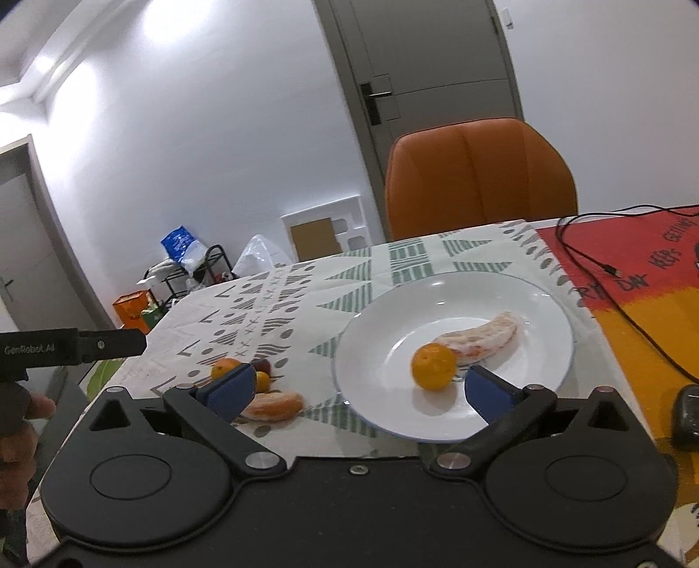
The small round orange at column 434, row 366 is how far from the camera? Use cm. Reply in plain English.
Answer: About 24.9 centimeters from the camera.
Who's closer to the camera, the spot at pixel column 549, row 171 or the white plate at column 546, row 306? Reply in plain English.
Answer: The nearer one is the white plate at column 546, row 306.
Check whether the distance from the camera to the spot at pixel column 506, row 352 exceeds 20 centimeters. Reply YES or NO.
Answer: YES
